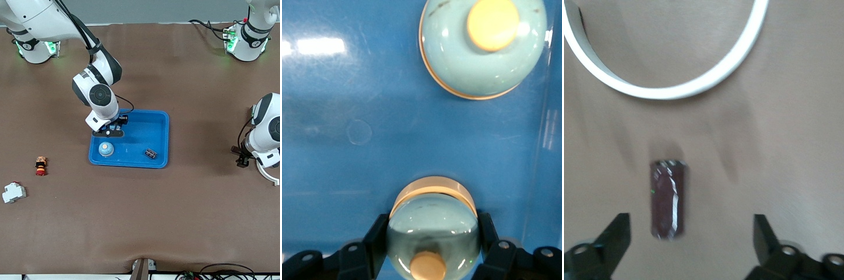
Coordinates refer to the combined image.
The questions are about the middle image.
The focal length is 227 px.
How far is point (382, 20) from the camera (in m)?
0.123
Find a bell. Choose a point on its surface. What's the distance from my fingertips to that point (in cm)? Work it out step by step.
Where the fingertips would meet: pixel (434, 222), depth ~ 16.4 cm
Bell: pixel (435, 230), depth ~ 12.1 cm
Ahead = object depth - fingertip depth = 12.1 - 16.4 = -4.3 cm
Right of the fingertips ~ 0.3 cm
Down from the fingertips ~ -1.2 cm
Straight-line distance = sqrt(ahead**2 + right**2 + down**2) = sqrt((-4.3)**2 + 0.3**2 + (-1.2)**2) = 4.5 cm
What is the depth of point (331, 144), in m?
0.142
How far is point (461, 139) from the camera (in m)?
0.142
